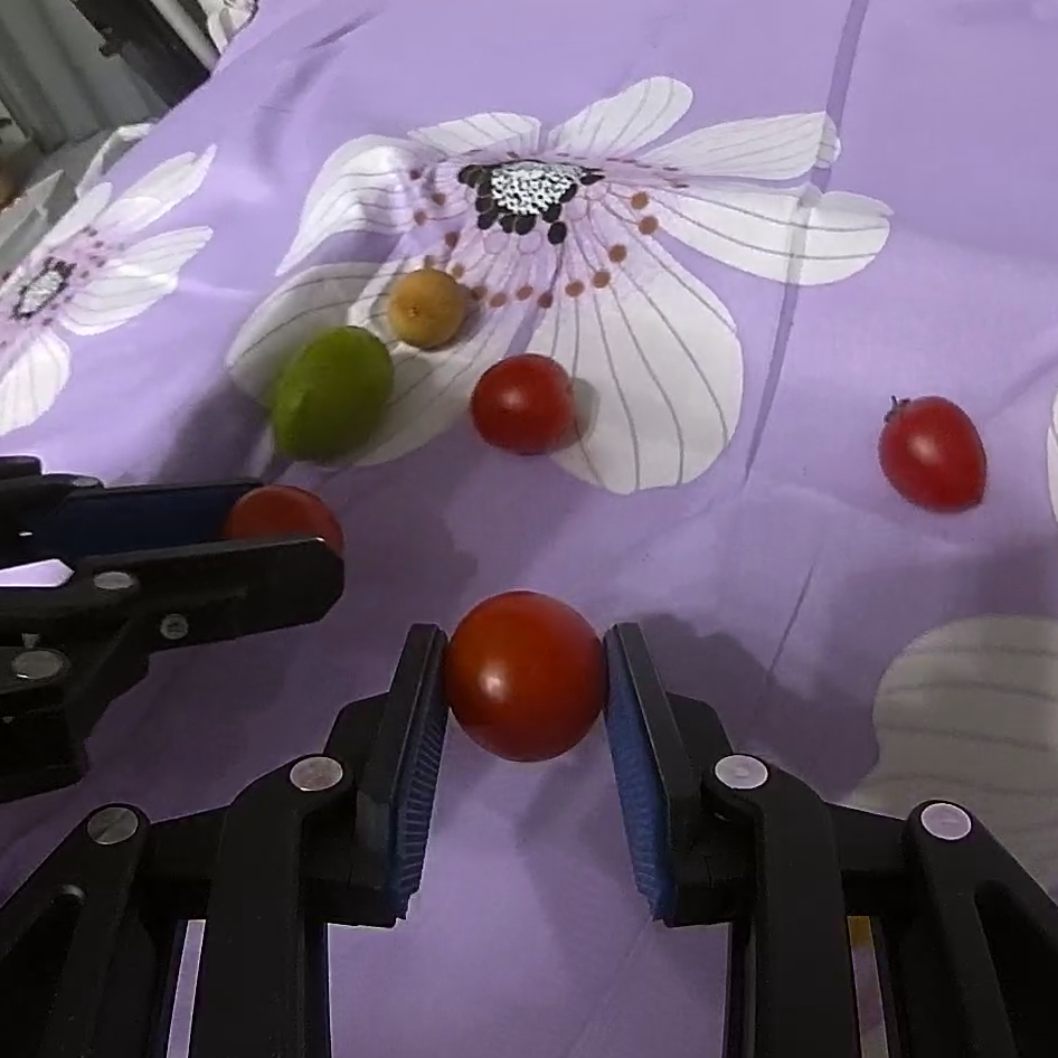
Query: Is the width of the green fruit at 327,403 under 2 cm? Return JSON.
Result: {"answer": false}
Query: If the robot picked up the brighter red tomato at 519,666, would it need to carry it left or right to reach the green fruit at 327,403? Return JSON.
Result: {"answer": "left"}
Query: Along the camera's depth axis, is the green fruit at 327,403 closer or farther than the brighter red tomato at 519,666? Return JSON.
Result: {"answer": "farther"}
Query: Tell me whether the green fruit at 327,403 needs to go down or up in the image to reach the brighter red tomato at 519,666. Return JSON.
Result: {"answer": "down"}
